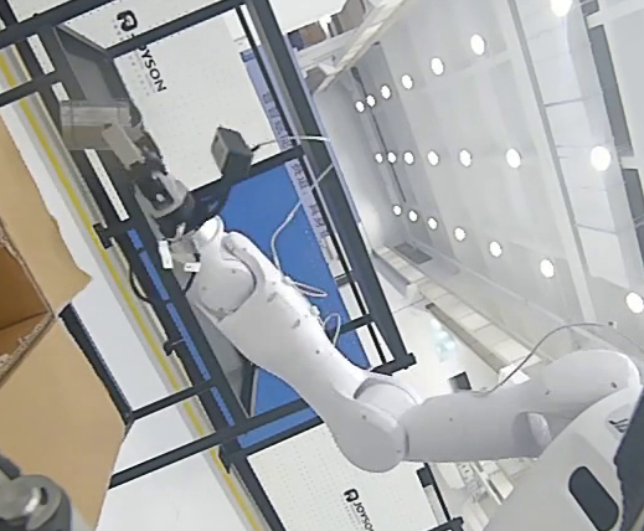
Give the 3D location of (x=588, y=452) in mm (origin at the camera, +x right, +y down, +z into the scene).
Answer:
(209, 145, 437)

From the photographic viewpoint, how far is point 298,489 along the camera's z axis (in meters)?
3.483

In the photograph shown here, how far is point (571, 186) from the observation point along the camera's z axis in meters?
6.277

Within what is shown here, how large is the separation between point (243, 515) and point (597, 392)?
3140 mm

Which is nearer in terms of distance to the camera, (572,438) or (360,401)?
(572,438)

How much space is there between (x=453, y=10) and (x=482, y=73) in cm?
77.1

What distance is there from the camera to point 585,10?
5.579m

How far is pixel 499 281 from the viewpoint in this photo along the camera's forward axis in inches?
285.04

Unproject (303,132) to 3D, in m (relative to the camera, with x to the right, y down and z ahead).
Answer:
(-0.032, -0.232, 1.081)

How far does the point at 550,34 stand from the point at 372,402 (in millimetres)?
6182

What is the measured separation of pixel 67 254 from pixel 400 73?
282.91 inches

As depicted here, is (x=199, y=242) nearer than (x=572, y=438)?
No

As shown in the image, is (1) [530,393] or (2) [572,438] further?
(1) [530,393]

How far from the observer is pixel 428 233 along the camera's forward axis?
7.548 meters

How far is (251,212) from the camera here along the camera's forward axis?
3.302 meters

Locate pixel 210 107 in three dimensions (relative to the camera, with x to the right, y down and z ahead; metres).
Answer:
(-0.567, -0.800, 3.177)

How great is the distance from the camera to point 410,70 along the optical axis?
734.3cm

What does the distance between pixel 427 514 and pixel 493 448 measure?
3.205 metres

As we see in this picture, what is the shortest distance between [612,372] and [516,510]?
22.5 centimetres

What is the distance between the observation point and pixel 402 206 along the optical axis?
749.6 centimetres

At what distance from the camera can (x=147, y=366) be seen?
320.6 cm
